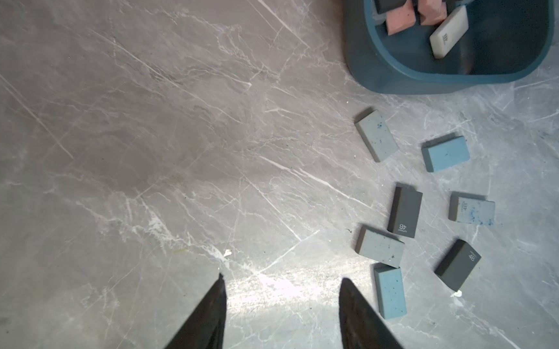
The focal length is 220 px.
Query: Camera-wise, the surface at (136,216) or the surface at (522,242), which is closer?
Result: The surface at (136,216).
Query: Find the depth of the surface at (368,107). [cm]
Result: Depth: 22.1 centimeters.
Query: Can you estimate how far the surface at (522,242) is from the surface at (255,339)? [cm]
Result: Best guess: 30.9 centimeters.
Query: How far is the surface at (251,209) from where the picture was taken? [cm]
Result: It's 21.1 centimeters away.
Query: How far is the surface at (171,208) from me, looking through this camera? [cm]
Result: That's 20.4 centimeters.
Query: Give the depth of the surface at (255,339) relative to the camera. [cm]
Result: Around 21.3 centimeters.
